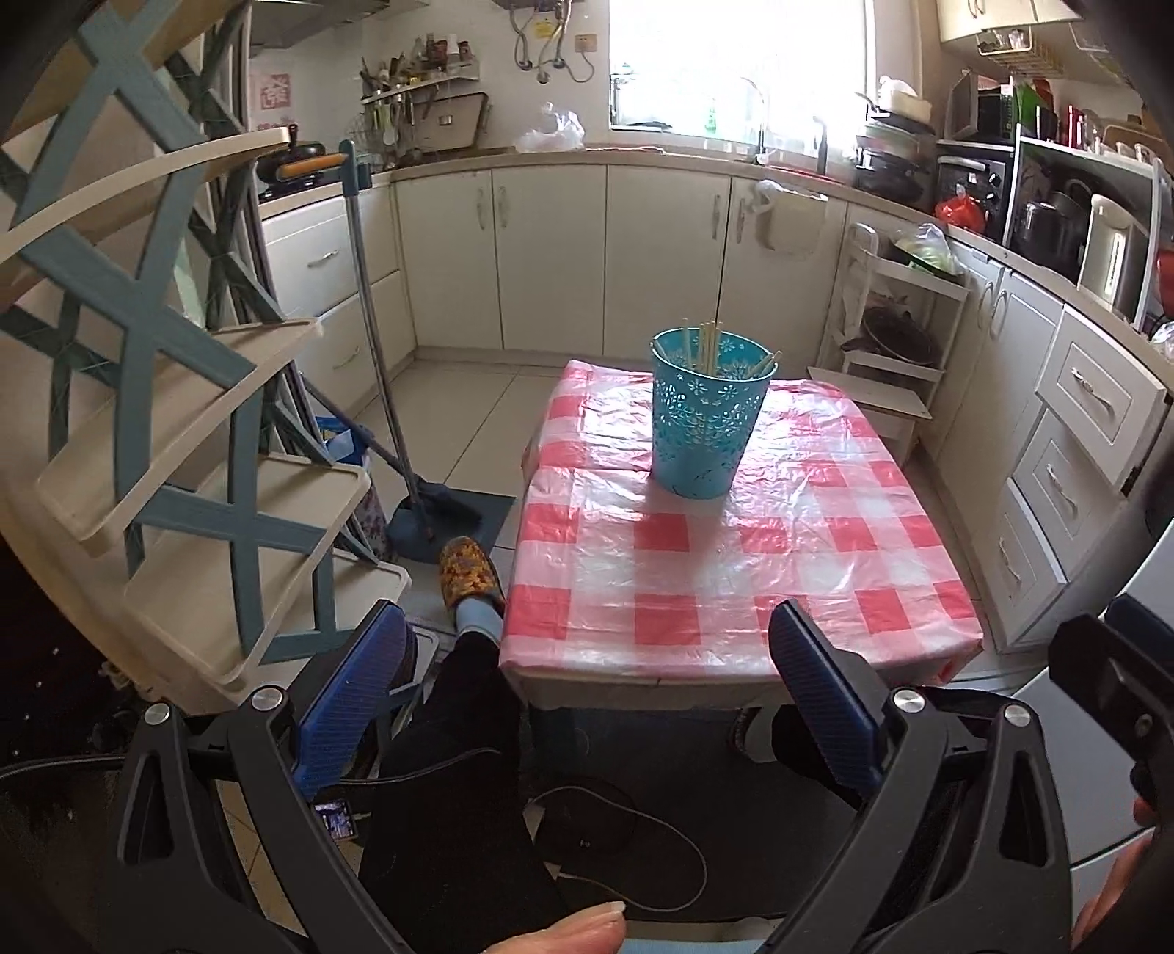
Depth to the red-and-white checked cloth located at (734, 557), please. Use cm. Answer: 44.2
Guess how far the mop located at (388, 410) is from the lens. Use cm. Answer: 70.1
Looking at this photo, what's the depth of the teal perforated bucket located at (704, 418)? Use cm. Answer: 43.1
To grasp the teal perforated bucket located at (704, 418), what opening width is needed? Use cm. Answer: 11.6
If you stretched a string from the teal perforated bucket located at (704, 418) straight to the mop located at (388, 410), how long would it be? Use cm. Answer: 52.3
